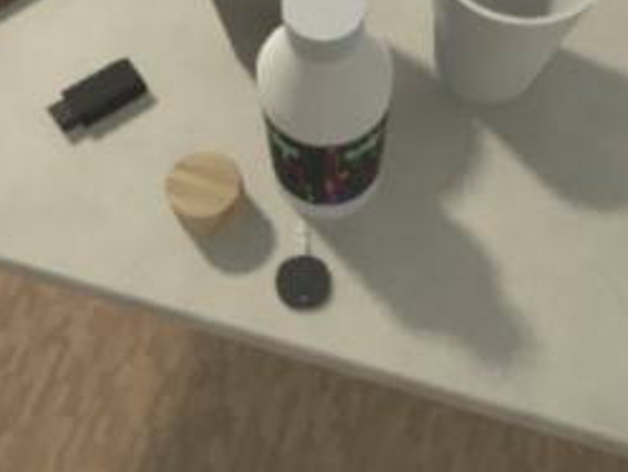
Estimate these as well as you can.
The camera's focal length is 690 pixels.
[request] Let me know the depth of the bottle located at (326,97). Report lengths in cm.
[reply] Its depth is about 27.0 cm.
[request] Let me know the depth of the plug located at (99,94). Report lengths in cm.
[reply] Its depth is about 37.5 cm.
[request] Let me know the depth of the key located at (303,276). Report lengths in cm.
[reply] Its depth is about 34.2 cm.
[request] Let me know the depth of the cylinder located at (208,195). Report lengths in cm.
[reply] Its depth is about 33.4 cm.
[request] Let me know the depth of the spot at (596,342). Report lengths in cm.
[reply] Its depth is about 32.8 cm.
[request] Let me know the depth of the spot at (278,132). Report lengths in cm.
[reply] Its depth is about 29.6 cm.
